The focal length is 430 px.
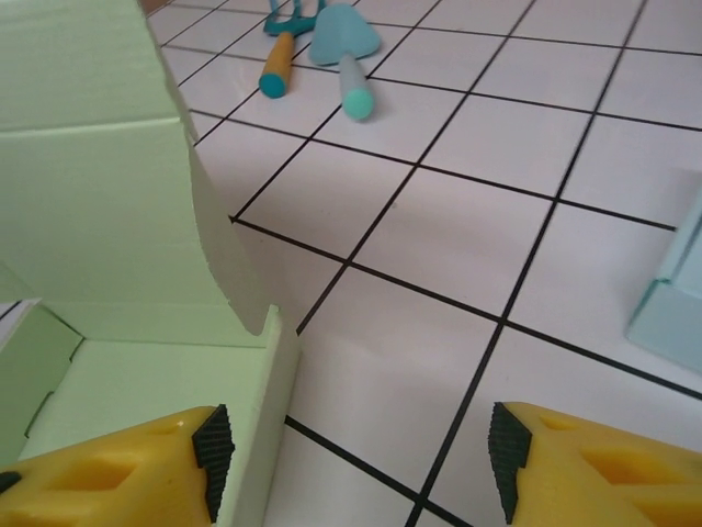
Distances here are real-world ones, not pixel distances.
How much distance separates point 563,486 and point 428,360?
16.6 centimetres

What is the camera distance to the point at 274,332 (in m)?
0.211

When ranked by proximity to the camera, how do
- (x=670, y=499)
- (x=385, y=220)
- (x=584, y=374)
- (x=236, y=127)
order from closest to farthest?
(x=670, y=499), (x=584, y=374), (x=385, y=220), (x=236, y=127)

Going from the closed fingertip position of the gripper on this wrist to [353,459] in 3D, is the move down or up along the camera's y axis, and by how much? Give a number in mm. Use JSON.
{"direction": "down", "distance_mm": 56}

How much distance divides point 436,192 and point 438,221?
0.027m

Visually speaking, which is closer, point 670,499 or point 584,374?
point 670,499

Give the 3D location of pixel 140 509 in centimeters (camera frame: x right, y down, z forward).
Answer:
(-2.8, 3.3, 5.8)

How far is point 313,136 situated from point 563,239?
0.213 meters

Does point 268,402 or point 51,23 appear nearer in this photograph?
point 51,23

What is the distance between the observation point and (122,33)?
4.49 inches

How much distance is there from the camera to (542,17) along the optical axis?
16.75 inches

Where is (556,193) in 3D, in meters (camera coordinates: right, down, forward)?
(0.135, -0.049, 0.282)

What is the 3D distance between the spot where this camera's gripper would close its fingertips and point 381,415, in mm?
127

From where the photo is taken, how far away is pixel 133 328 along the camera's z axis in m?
0.248

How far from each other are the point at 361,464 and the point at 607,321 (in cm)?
14.5

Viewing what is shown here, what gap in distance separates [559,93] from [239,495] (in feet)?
1.178

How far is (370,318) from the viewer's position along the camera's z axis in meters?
0.249

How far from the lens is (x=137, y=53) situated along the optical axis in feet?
0.386

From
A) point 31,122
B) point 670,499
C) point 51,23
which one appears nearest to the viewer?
point 670,499

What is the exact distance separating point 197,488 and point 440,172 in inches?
10.85

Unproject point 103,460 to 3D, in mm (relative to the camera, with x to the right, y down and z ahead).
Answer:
(-40, 31, 70)

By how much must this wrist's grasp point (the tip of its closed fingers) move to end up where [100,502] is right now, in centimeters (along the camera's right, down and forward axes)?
(-3.5, -0.3, -3.6)

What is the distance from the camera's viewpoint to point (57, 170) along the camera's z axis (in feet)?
0.502

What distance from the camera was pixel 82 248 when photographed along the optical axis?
187 millimetres

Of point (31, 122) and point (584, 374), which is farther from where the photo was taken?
point (584, 374)

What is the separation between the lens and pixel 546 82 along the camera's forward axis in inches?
14.09

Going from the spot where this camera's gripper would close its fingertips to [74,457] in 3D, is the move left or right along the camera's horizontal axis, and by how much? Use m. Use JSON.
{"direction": "left", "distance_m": 0.046}
